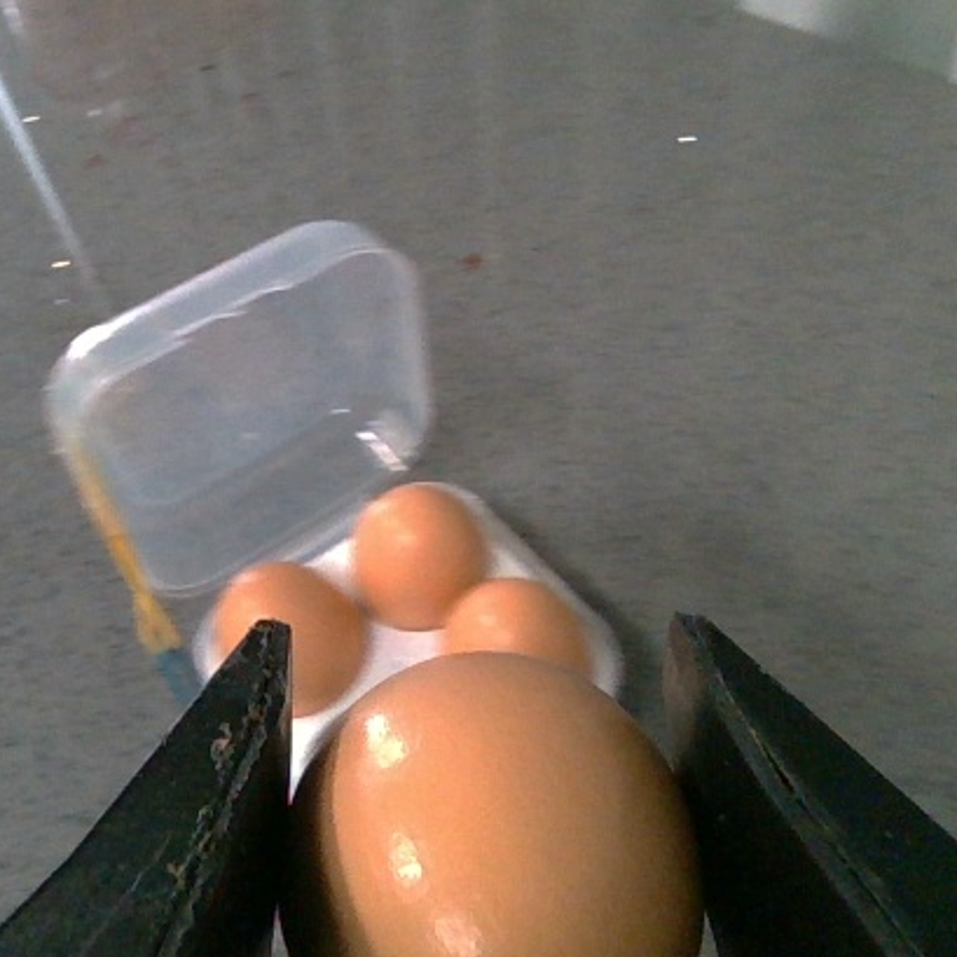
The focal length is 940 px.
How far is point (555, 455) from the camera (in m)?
0.358
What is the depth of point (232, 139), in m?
0.563
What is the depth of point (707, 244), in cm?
42.8
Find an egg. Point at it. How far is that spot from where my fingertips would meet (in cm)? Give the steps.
Where the fingertips would meet: at (454, 651), depth ≈ 10.0 cm
Egg: at (490, 827), depth ≈ 7.9 cm
Forward = object depth - fingertip depth = 7.9 - 10.0 = -2.1 cm
Right of the fingertips ≈ 0.1 cm
Down from the fingertips ≈ 1.0 cm
Total distance = √(forward² + right² + down²) = √((-2.1)² + 0.1² + 1.0²) = 2.3 cm
